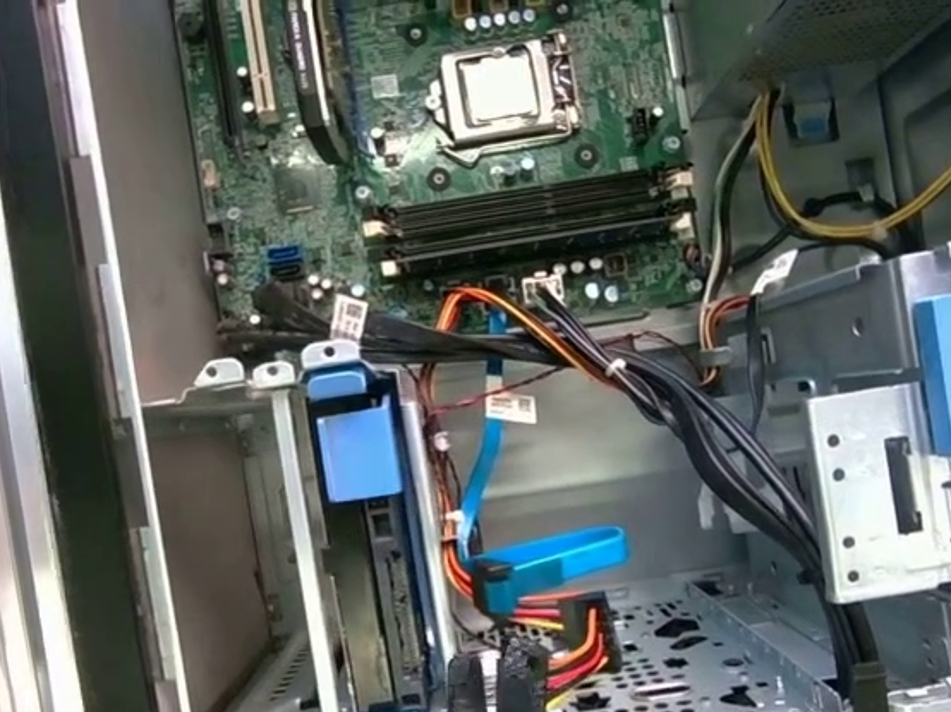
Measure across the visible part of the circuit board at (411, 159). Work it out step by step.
True size ~ 24.2 cm
Opposite edges: (199, 162), (685, 157)
Size in pixels = sqrt((685 - 199)**2 + (162 - 157)**2) = 486 px
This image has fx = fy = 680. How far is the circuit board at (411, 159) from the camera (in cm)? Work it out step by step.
Distance = focal length * true size / size in pixels = 680 * 24.2 / 486 = 33.9 cm
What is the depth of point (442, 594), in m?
0.214
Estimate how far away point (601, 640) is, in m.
0.202
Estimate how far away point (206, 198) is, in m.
0.342
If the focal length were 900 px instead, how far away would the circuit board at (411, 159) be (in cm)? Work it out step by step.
Distance = focal length * true size / size in pixels = 900 * 24.2 / 486 = 44.8 cm
